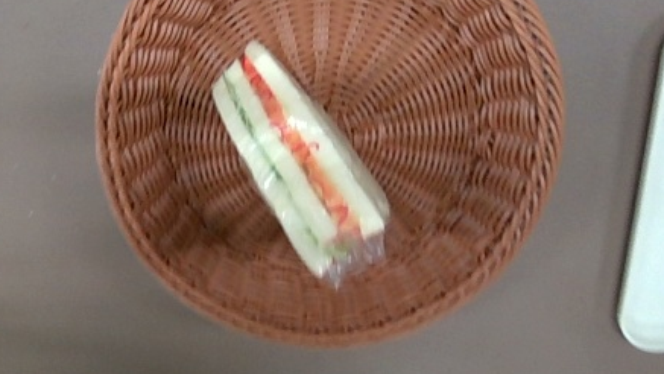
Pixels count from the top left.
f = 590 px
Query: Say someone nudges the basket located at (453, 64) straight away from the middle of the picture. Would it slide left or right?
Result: right
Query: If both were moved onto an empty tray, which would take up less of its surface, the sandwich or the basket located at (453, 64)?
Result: the sandwich
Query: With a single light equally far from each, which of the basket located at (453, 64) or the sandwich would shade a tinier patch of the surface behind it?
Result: the sandwich
